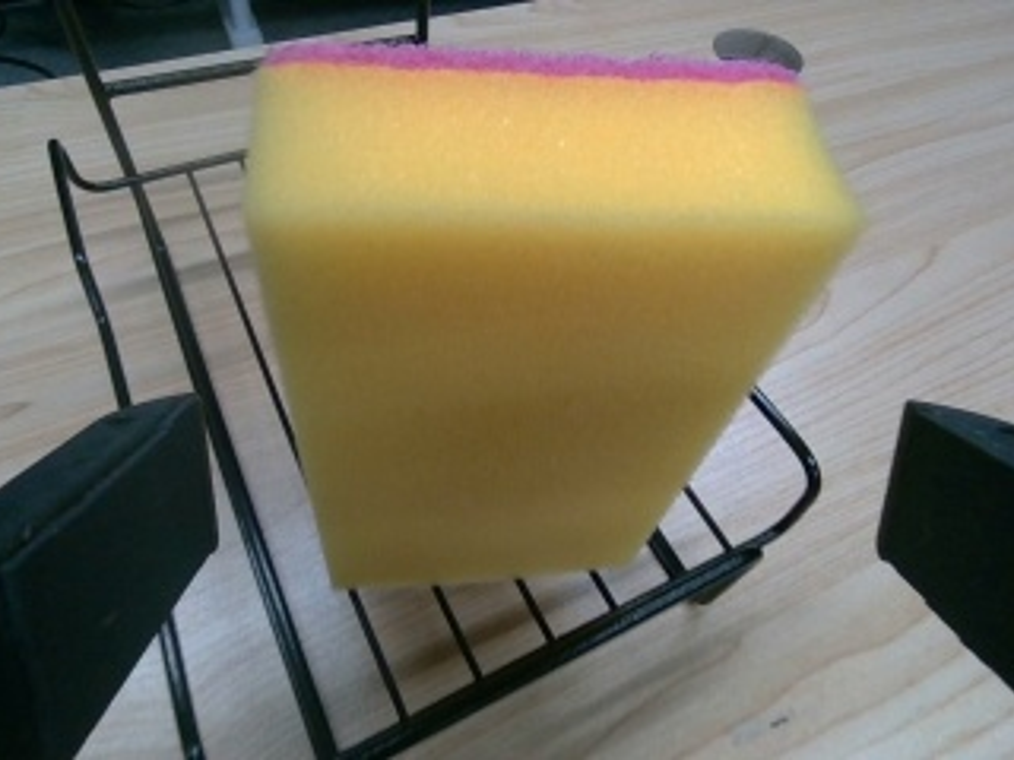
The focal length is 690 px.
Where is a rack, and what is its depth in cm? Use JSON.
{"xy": [768, 476], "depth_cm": 22.0}
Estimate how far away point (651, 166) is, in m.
0.077
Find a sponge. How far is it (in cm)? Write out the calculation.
Position in the image: (533, 318)
Endpoints: (270, 318), (796, 318)
Apparent span = 796 - 270 = 526 px
Physical span ≈ 6.6 cm
Distance = focal length · physical span / apparent span = 690 · 6.6 / 526 = 8.7 cm
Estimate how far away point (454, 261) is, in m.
0.075
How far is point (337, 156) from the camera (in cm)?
7.2
